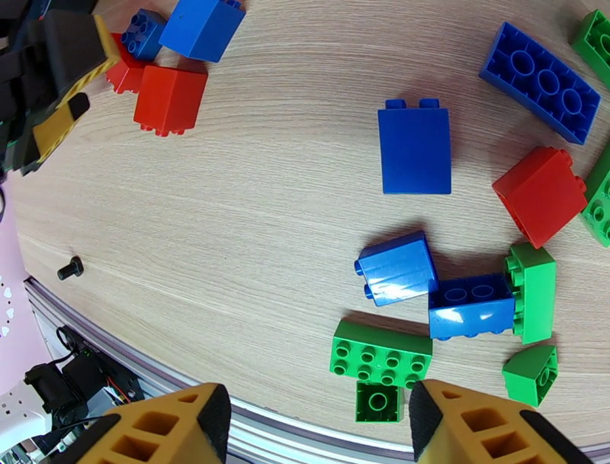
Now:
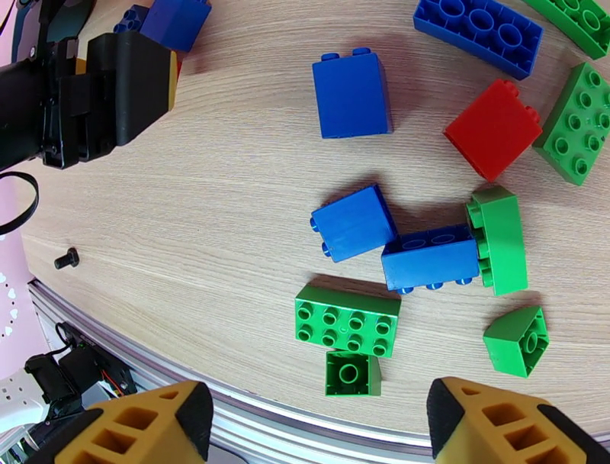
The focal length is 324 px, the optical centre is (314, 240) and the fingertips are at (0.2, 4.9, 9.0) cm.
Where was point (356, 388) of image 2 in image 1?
[384, 415]
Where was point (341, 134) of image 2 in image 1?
[404, 192]
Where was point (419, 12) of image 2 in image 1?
[490, 64]
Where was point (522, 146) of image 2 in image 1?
[568, 218]
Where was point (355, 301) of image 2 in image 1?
[391, 340]
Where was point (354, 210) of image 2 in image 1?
[402, 260]
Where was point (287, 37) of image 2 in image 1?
[337, 63]
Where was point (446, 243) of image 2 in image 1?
[487, 300]
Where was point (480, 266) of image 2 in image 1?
[514, 318]
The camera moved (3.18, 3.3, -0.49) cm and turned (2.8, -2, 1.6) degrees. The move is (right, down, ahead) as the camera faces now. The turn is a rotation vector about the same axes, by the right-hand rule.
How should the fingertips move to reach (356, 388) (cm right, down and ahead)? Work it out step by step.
Match in image 1: (384, 415)
Lens distortion: too large to triangulate
Estimated depth: about 19.5 cm
Right of the camera: about 2.8 cm
Down from the camera: about 9.8 cm
Offset = (right, down, depth) - fingertips = (2.8, 9.8, 19.5) - (0.2, 4.9, 9.0) = (2.6, 4.9, 10.5) cm
Between the fingers? no
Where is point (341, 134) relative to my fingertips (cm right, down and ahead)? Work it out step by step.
Match in image 1: (404, 192)
Lens distortion: small
Corrected for the turn = (404, 192) rotated by (-2.8, 2, -1.6) degrees = (415, 205)
Shift in x = 415 - 341 = 74 px
Pixels from centre = 415 - 314 = 101 px
Depth = (focal length * move right - pixels from centre * move ahead) / shift = (324 * 3.18 - 101 * (-0.49)) / 74 = (1030.32 - (-49.49)) / 74 = 1079.81 / 74 = 14.6 cm
Right of the camera: about 1.2 cm
Down from the camera: about -5.0 cm
Offset = (right, down, depth) - fingertips = (1.2, -5.0, 14.6) - (0.2, 4.9, 9.0) = (1.0, -9.9, 5.6) cm
Between the fingers? no
